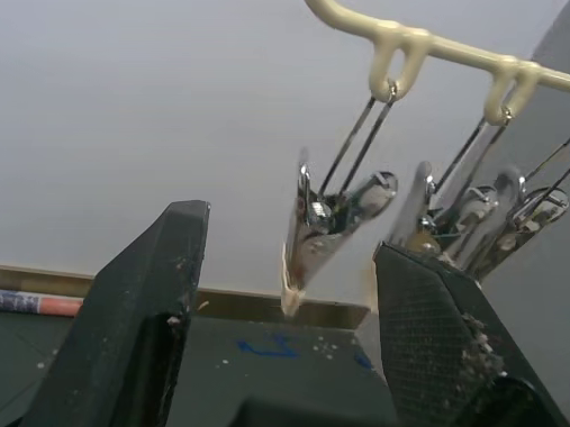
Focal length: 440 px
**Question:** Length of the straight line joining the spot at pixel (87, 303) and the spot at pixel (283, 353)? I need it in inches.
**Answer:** 35.9

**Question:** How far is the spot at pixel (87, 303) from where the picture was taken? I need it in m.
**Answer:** 0.067

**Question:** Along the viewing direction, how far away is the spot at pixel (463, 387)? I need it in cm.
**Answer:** 6.7

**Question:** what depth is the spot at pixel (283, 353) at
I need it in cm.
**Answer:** 93.4

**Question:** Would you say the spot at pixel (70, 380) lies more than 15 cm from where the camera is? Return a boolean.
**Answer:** False

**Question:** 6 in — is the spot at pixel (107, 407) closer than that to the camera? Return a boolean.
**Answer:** True

